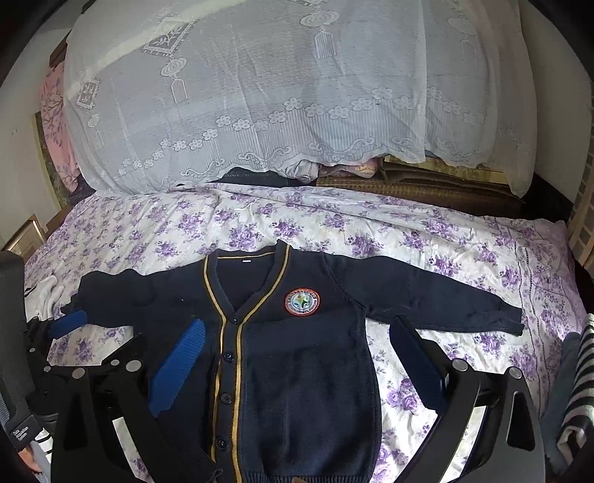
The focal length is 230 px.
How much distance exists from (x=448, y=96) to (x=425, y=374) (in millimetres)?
613

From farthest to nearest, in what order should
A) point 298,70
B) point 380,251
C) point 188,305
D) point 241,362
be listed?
point 298,70
point 380,251
point 188,305
point 241,362

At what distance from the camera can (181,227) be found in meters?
0.495

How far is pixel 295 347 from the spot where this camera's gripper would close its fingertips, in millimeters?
166

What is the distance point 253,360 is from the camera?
10.17 inches

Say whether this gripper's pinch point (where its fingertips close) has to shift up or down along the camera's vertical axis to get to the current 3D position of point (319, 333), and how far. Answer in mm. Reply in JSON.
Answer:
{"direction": "down", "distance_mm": 68}

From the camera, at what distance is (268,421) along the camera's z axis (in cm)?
19.5

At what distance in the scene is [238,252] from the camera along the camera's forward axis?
1.427 ft

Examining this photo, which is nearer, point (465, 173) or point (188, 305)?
point (188, 305)

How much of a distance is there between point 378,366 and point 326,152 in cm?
51.2

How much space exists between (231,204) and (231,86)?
1.150ft

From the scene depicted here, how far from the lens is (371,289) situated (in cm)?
33.6

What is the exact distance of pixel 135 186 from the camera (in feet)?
2.363

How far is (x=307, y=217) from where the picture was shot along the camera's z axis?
18.33 inches

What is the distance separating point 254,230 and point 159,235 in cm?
23.6

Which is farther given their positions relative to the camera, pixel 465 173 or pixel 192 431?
pixel 465 173

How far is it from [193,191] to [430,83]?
2.379ft

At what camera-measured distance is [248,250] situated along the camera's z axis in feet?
1.457

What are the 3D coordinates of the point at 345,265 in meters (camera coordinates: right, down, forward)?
(0.079, 0.022, 0.378)

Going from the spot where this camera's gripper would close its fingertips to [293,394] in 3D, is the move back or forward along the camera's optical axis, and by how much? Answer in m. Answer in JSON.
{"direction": "forward", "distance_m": 0.092}

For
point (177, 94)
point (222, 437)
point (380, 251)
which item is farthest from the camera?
point (177, 94)

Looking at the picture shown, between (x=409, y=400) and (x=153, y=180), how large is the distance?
954 mm

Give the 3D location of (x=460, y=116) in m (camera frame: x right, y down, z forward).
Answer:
(0.408, -0.345, 0.391)

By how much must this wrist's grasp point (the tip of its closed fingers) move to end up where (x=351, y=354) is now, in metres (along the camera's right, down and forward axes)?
(0.064, 0.090, 0.129)

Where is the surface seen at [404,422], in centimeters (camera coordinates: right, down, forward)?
(12.0, 19.3, 18.5)

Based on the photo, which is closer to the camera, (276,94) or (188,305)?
(188,305)

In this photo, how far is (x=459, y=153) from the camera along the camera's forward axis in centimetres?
44.8
